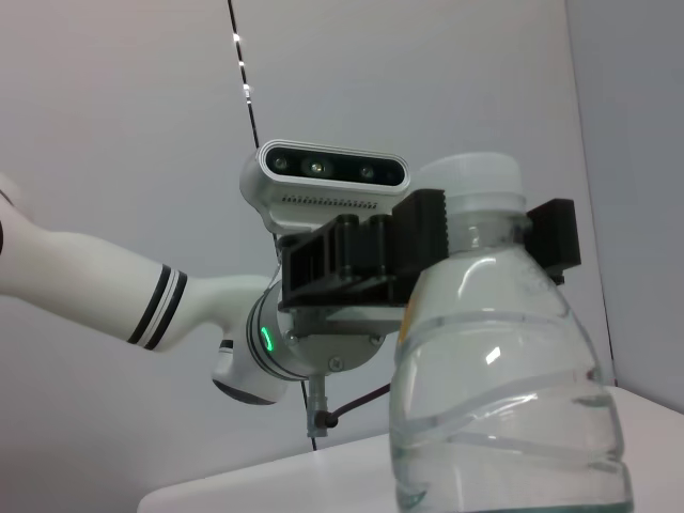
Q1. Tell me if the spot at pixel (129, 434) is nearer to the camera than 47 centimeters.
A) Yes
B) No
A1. B

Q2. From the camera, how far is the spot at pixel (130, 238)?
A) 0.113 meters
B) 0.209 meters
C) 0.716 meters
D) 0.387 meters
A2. C

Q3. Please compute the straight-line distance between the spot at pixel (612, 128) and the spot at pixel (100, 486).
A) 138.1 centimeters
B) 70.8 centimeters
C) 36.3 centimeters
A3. B

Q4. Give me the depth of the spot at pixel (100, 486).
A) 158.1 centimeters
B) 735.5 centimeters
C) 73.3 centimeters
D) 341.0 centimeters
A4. C

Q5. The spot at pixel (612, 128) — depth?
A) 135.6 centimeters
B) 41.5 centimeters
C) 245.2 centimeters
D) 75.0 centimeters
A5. D

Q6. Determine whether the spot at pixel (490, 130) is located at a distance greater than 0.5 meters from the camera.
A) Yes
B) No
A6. A

